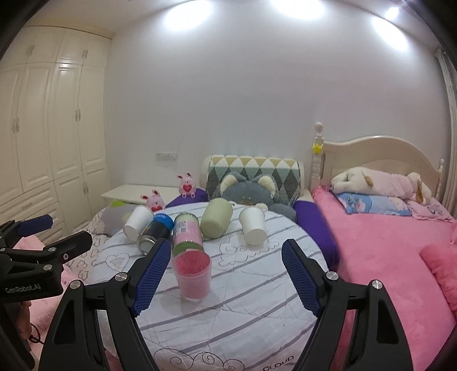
Were the two exactly the same model, which would appear bigger in this gripper's view, the white paper cup located at x=251, y=217 or the pink cup located at x=191, y=266? Answer in JSON.
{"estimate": "the pink cup"}
Does the pale green cup located at x=216, y=217 fall short of being as far from the camera as the pink cup located at x=191, y=266? Answer in JSON.
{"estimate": "no"}
